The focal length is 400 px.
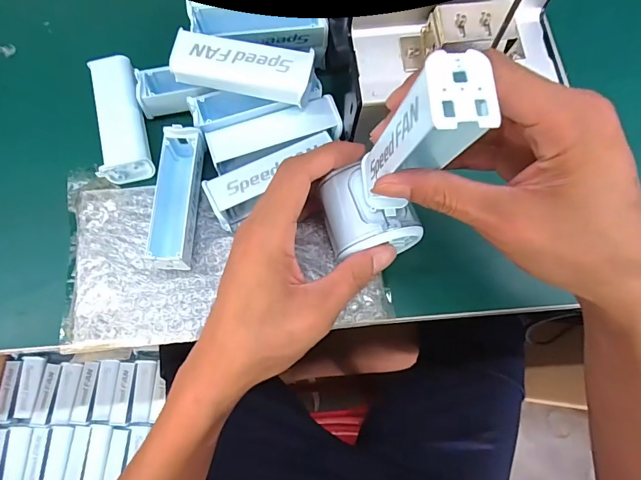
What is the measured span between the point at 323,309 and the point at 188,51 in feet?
0.673

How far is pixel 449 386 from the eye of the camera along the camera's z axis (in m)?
0.531

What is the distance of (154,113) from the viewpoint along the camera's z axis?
31.0 centimetres

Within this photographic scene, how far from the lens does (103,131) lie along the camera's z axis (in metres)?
0.290

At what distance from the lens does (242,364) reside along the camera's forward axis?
0.718 feet

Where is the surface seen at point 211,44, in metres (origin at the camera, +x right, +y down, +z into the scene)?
(-0.079, -0.140, 0.278)

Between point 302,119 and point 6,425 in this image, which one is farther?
point 6,425

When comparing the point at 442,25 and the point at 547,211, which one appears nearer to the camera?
the point at 547,211

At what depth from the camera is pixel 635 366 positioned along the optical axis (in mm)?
212

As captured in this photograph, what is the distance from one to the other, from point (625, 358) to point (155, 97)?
33.9 centimetres

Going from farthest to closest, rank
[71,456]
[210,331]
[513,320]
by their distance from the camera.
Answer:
[71,456]
[513,320]
[210,331]

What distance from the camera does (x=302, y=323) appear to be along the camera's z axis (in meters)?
0.223

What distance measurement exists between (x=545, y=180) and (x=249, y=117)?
20.1 cm

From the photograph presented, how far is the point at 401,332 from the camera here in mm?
681

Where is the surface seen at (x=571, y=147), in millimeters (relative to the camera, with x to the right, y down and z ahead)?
(104, -39, 177)

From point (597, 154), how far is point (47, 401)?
2.672 ft

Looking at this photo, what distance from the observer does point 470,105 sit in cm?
15.8

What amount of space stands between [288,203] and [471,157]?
0.111 metres

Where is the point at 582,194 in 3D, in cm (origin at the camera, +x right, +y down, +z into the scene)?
(11.2, -1.9, 18.4)

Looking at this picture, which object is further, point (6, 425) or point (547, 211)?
point (6, 425)

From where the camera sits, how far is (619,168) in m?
0.182

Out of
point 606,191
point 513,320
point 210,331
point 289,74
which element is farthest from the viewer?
point 513,320

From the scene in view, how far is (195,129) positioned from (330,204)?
11.6 centimetres
